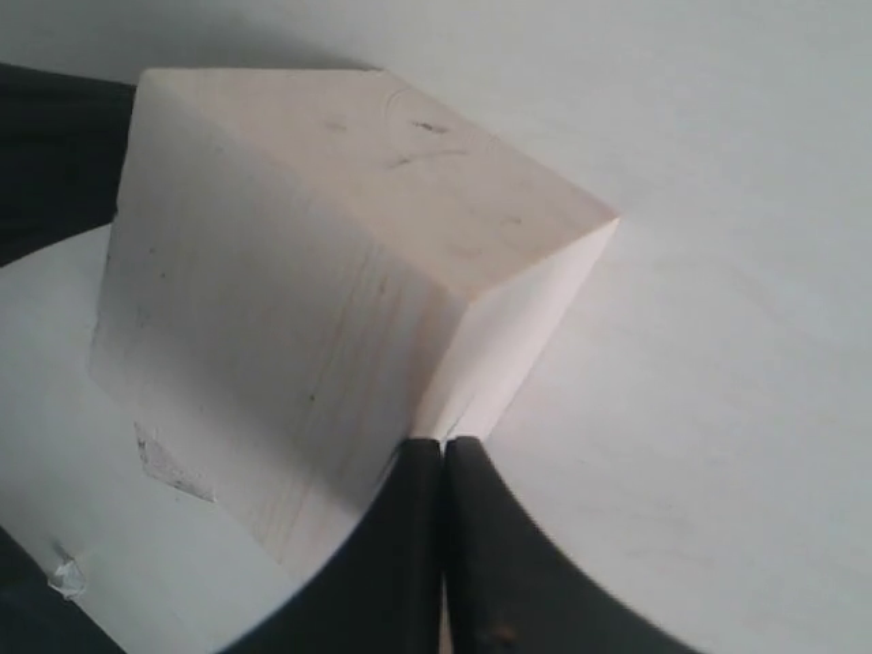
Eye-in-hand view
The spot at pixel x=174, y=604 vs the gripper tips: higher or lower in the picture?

lower

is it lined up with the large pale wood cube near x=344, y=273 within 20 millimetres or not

no

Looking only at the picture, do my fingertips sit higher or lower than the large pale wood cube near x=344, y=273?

lower

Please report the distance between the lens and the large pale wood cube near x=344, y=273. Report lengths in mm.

111

